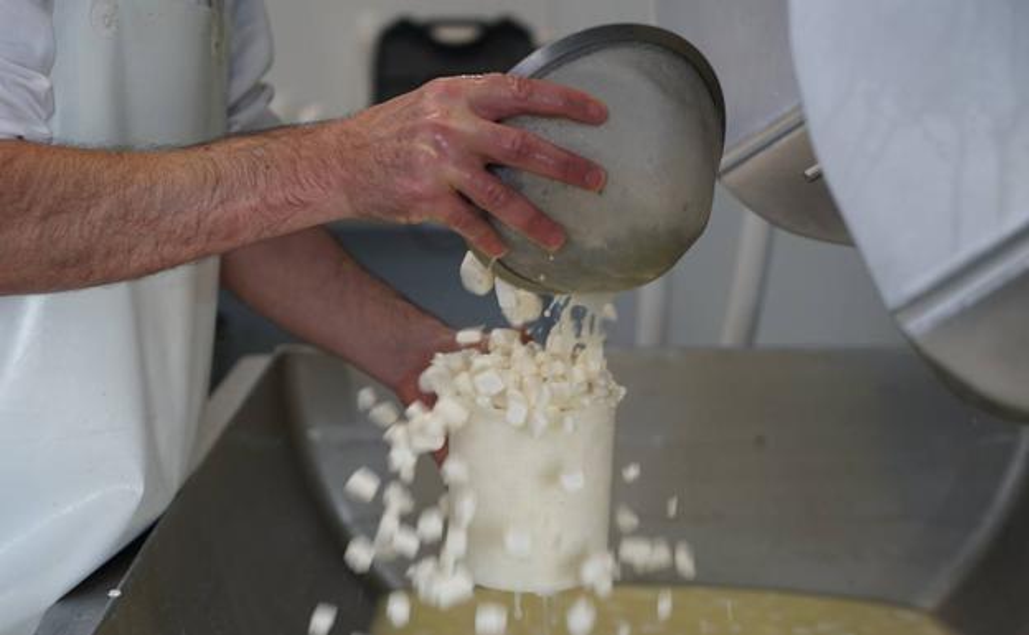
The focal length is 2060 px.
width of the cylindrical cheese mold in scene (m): 0.12
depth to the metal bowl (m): 1.31
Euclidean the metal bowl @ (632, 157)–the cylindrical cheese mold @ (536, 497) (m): 0.34
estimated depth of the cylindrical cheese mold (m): 1.55
